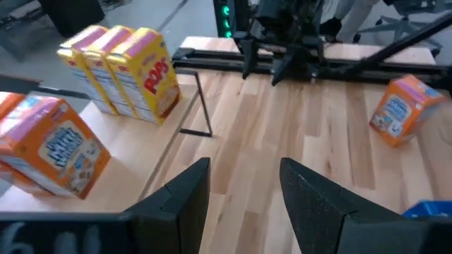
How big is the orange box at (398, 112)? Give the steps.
Actual size: about 12.4 cm
Edges: (380, 134), (424, 84)
Size in pixels = sqrt((424 - 380)^2 + (134 - 84)^2) = 67 px
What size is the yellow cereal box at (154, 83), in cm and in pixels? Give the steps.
Actual size: about 12.6 cm
Edges: (128, 37), (170, 111)
Size in pixels = sqrt((170 - 128)^2 + (111 - 37)^2) = 85 px
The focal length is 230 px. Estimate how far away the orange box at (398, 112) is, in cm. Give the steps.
Distance = focal length * actual size / size in pixels = 230 * 12.4 / 67 = 42.6 cm
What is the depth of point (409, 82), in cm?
40.3
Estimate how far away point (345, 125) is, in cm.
51.4
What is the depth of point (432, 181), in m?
0.41
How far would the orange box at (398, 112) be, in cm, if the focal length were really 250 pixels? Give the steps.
Distance = focal length * actual size / size in pixels = 250 * 12.4 / 67 = 46.3 cm
